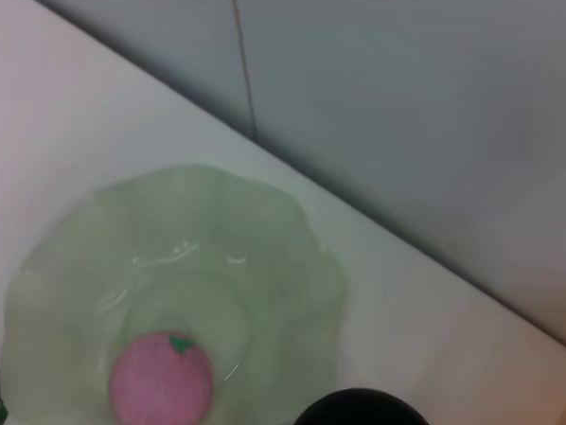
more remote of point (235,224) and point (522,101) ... point (235,224)
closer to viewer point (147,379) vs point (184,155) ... point (147,379)
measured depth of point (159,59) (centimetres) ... 53.4
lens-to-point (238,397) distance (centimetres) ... 39.2
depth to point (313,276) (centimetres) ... 39.2
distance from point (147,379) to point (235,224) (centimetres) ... 13.1
